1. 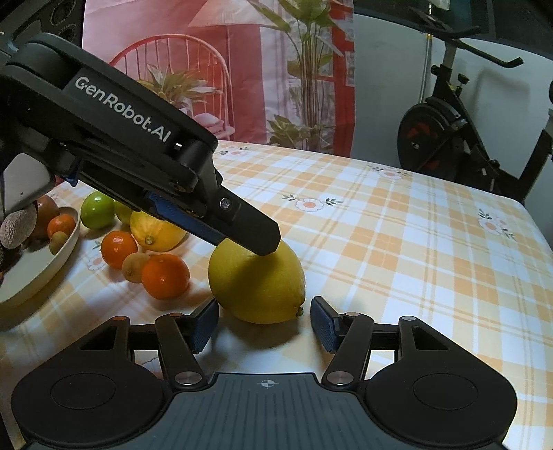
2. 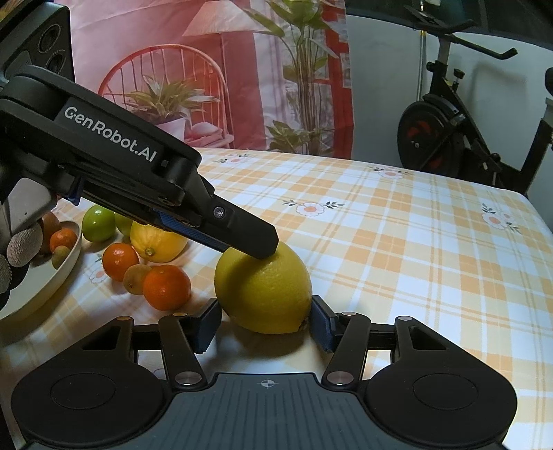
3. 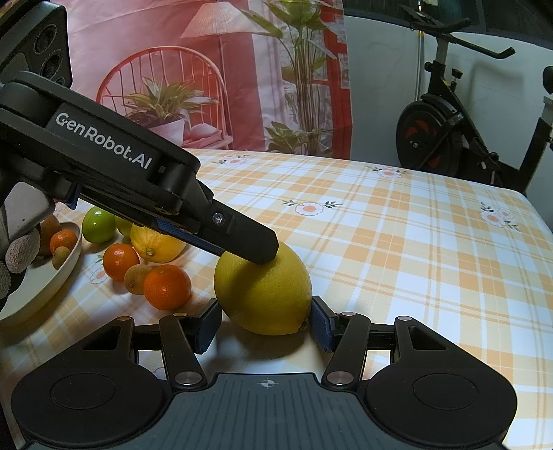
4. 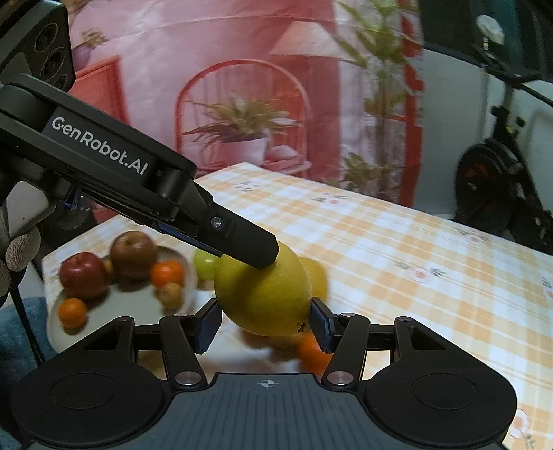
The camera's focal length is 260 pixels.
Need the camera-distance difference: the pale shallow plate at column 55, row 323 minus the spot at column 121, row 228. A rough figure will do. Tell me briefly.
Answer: Just about -0.22 m.
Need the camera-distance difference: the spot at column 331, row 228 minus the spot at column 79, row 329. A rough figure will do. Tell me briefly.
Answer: It's 0.15 m deeper.
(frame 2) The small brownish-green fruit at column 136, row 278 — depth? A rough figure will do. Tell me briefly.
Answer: Its depth is about 0.19 m.
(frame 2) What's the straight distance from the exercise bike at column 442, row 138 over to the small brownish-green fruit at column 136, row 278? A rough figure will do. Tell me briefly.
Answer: Estimated: 1.24 m.
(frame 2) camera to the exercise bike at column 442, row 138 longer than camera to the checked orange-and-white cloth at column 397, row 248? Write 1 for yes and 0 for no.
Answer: 1
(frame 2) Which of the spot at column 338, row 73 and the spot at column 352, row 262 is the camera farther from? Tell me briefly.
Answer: The spot at column 338, row 73, it's more distant.
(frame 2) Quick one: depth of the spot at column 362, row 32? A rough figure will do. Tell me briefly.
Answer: I'd say 0.96 m.
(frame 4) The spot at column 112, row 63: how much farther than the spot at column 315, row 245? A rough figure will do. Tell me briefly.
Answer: 0.15 m, approximately.
